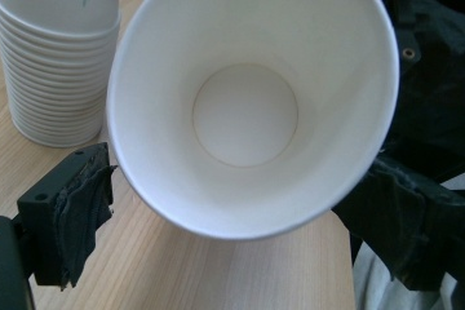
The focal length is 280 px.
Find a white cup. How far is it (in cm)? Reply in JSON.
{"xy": [253, 87], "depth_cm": 12.7}
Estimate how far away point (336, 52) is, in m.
0.086
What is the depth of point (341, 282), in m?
0.244
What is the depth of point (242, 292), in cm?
20.7
